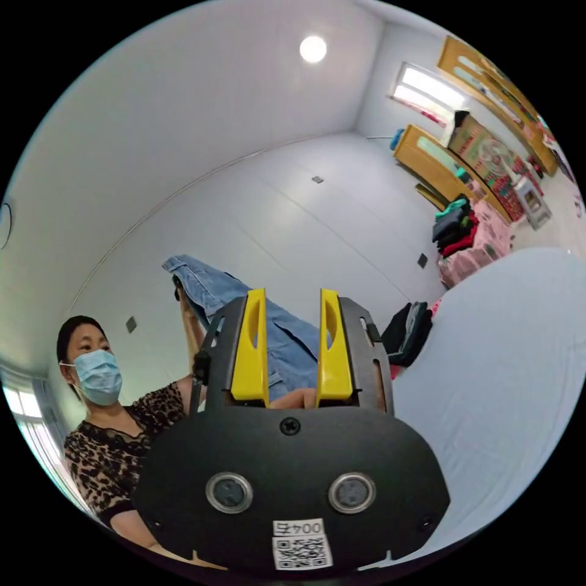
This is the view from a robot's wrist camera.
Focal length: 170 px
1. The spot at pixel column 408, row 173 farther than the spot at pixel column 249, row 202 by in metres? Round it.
0.5m.
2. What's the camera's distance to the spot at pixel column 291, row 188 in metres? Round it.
1.5m.
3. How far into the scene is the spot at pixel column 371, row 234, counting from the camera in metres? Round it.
1.4m.
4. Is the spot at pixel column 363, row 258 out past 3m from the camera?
No.
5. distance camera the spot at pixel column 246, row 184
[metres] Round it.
1.5m.
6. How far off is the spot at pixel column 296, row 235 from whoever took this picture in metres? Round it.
1.3m.
